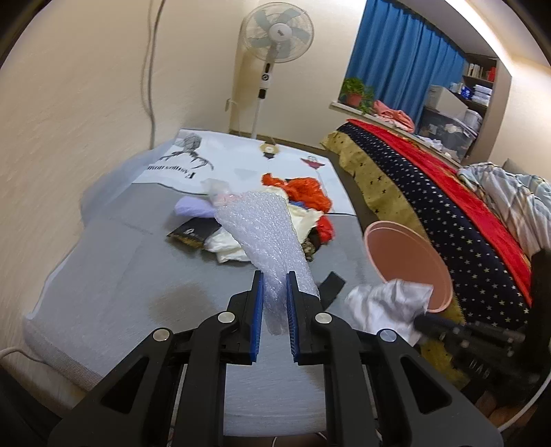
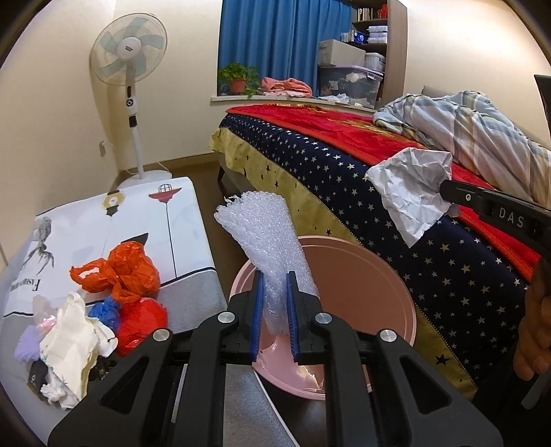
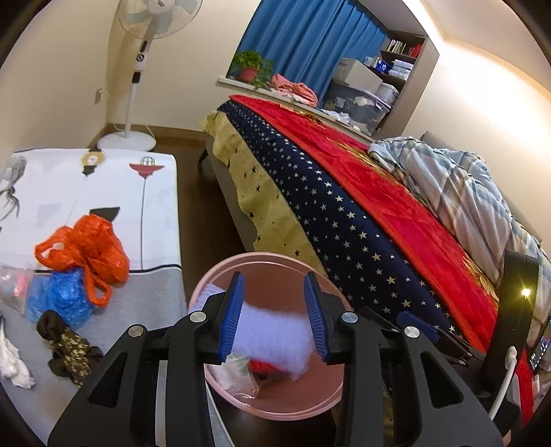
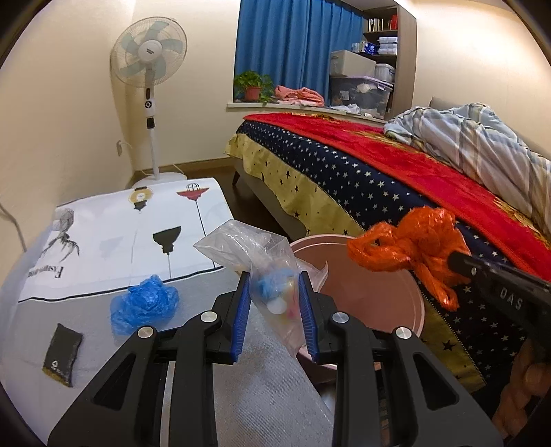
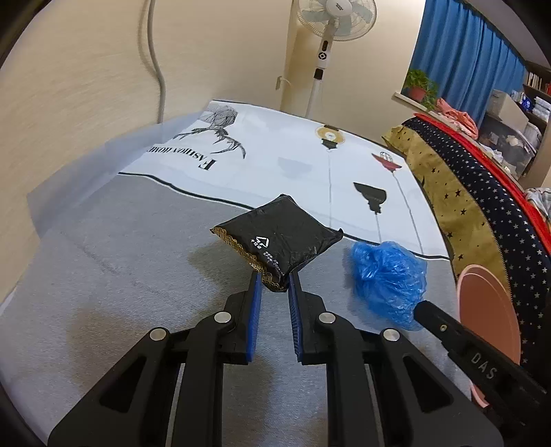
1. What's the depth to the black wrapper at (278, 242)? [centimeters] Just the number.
14.2
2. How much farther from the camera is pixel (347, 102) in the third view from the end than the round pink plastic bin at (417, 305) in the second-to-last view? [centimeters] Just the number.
167.7
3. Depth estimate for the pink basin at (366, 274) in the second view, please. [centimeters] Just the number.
32.4
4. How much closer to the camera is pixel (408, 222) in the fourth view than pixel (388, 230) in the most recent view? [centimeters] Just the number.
6.3
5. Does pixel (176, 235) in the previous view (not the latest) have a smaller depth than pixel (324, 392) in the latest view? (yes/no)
no
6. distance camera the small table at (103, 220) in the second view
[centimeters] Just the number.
33.8
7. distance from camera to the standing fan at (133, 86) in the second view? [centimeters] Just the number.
79.3
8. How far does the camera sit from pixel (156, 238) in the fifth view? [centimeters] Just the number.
17.4
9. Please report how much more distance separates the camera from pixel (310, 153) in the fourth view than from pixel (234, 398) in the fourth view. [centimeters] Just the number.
36.9
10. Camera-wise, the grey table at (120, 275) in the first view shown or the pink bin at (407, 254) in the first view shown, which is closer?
grey table
